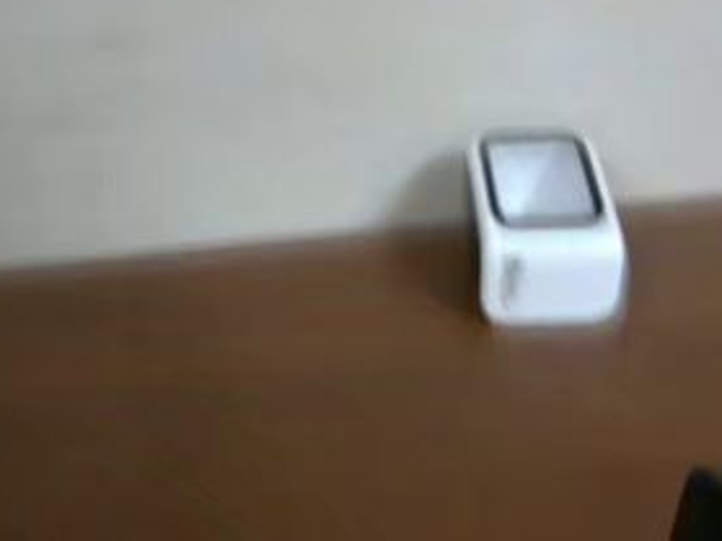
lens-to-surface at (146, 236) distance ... 64.0 cm
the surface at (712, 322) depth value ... 58.0 cm
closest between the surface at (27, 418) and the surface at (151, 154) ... the surface at (27, 418)
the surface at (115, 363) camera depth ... 54.5 cm
